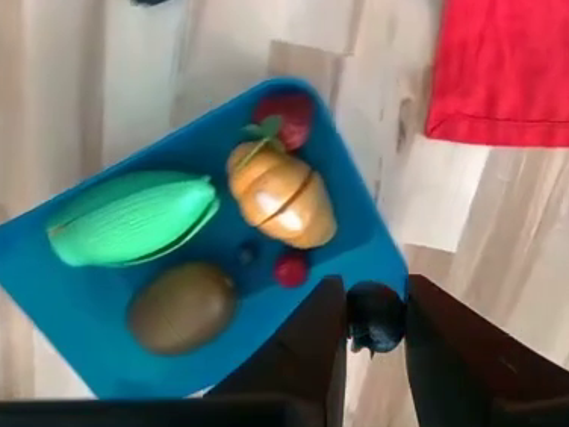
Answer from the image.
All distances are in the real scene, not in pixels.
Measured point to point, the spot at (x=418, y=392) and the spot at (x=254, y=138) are 21 cm apart.
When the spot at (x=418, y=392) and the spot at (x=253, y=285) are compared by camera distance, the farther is the spot at (x=253, y=285).
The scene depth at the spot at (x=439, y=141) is 27 cm.
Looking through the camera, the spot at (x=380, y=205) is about 29 cm away.
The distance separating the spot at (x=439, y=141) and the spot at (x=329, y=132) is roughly 6 cm.
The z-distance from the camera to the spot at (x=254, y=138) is 28 cm.
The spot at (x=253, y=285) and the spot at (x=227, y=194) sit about 6 cm from each other.
